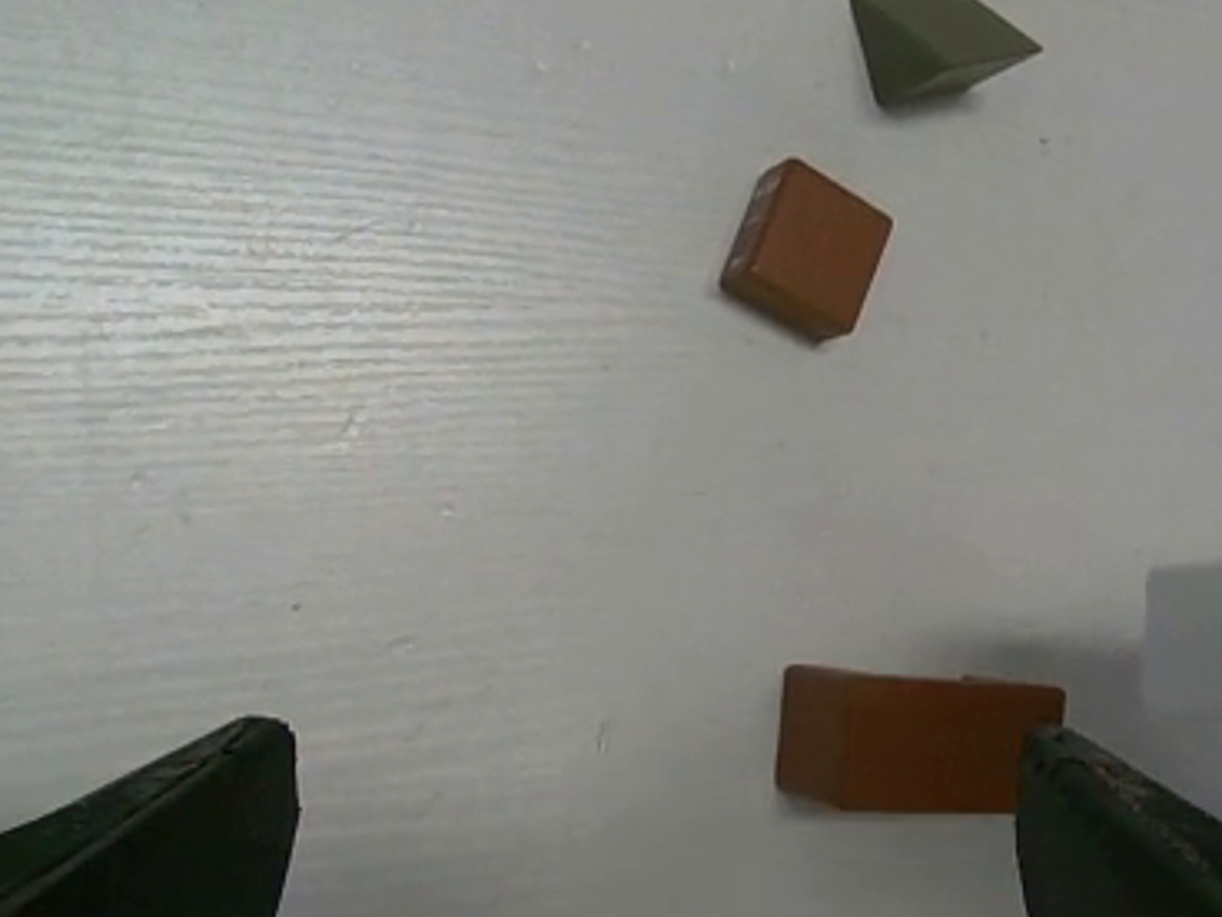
Does the brown cube at column 811, row 244 surpass 2.1 in in width? Return JSON.
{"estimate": false}

I'd like the distance from the camera to the brown cube at column 811, row 244. In inches, please. Return JSON.
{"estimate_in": 11.4}

What's the camera's distance to the brown block at column 871, row 742, in inches? Return JSON.
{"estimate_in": 11.1}

